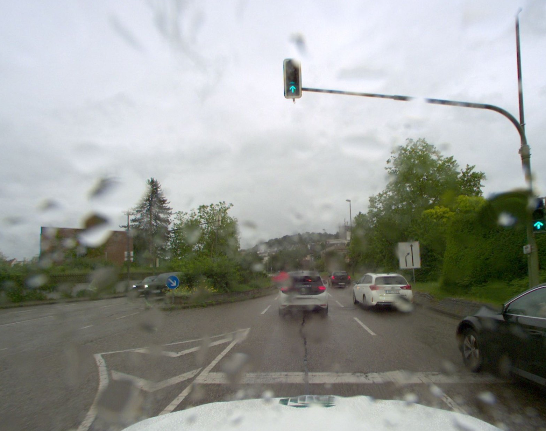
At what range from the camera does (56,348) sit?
721 centimetres

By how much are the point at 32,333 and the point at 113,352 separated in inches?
171

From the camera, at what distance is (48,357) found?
6262 millimetres

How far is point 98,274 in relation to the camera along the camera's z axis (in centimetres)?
2829

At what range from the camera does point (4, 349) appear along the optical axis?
7.26 metres

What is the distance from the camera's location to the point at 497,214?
40.7 ft

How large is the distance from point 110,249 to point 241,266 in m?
46.5

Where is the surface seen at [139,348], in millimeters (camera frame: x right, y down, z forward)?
(-2664, 2652, 6763)

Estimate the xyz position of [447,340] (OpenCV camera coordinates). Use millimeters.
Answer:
(3780, 2644, 6713)

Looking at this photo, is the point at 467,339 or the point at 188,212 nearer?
the point at 467,339

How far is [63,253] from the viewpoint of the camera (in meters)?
56.9

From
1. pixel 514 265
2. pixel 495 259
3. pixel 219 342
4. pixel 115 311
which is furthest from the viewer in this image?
pixel 115 311

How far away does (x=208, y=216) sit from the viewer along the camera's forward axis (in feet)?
229

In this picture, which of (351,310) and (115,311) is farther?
(115,311)

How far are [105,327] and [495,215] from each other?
1379cm

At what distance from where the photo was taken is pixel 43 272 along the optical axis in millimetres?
25682

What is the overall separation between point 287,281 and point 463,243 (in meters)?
8.07

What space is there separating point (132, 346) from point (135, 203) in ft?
197

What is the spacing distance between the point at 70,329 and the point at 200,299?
20.7 feet

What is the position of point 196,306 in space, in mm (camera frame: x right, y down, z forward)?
(-3290, 3940, 14675)

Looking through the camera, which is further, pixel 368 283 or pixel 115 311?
pixel 115 311

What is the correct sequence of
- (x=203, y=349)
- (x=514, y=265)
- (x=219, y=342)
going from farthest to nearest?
(x=514, y=265) → (x=219, y=342) → (x=203, y=349)

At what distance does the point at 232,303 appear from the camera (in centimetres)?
1570
